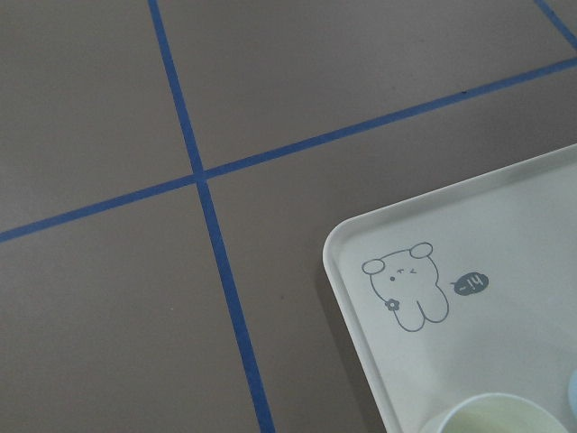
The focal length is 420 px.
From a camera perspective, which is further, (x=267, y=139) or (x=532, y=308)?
(x=267, y=139)

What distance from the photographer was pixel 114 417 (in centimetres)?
30.5

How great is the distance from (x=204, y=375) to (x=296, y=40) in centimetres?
34.5

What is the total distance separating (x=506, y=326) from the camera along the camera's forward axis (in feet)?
1.027

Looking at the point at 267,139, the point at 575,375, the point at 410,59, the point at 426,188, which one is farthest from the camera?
the point at 410,59

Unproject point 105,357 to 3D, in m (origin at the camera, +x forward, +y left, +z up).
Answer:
(0.323, 0.142, -0.107)

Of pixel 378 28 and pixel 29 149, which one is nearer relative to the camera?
pixel 29 149

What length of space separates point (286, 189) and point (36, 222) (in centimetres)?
22.6

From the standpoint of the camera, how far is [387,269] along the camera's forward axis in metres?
0.337

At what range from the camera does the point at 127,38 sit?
46.6 cm

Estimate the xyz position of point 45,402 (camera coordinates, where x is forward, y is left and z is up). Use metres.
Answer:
(0.312, 0.182, -0.137)

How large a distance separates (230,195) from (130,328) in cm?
13.7

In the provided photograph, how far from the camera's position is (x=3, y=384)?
31.9 cm

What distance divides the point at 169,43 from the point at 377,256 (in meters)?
0.324

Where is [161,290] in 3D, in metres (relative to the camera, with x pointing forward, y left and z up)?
(0.342, 0.104, -0.059)

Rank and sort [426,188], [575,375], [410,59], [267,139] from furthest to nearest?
[410,59] > [267,139] > [426,188] > [575,375]

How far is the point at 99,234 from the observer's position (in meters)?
0.367

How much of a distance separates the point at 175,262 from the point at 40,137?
0.202 meters

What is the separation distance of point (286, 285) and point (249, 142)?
0.471 feet

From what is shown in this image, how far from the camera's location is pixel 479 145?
381 mm

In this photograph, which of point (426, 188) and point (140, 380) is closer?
point (140, 380)

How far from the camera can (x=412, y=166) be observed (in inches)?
14.81

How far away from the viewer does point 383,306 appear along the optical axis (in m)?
0.324
